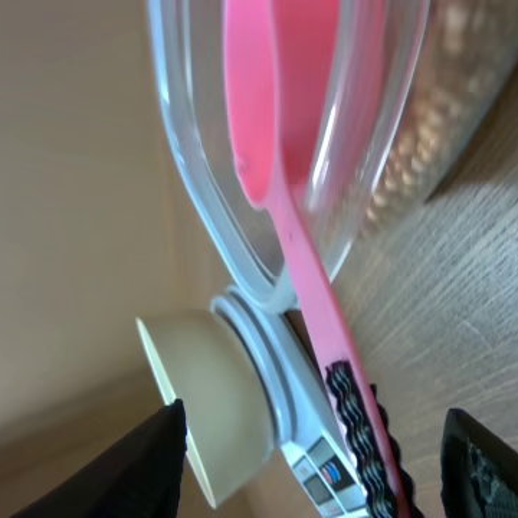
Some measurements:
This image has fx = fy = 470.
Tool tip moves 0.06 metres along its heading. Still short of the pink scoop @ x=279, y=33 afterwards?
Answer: no
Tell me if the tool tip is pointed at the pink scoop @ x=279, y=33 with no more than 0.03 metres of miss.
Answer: no
